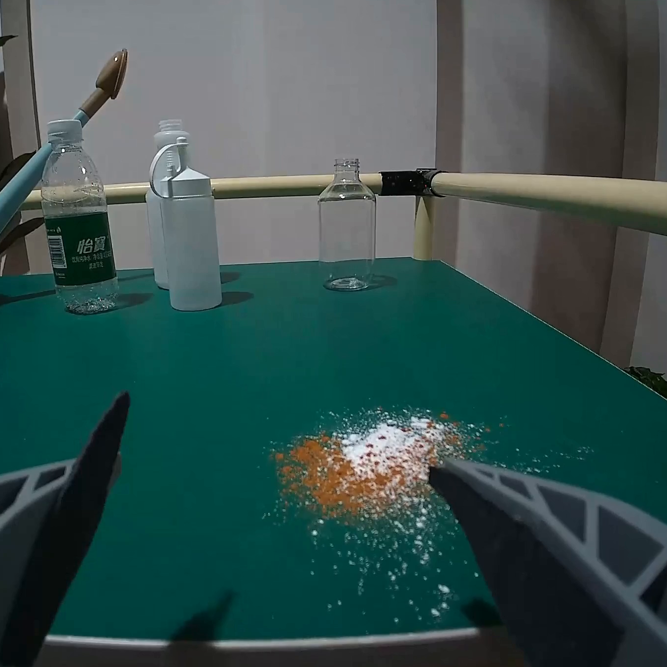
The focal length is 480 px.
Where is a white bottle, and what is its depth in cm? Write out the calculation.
Location: (188, 211)
Opposite edges: (162, 227), (215, 218)
Apparent size = sqrt((215 - 162)^2 + (227 - 218)^2) = 54 px
Real size: about 5.0 cm
Distance = focal length * real size / apparent size = 480 * 5.0 / 54 = 44.4 cm
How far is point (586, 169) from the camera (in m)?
1.631
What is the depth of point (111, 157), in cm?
159.1
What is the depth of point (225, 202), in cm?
163.8
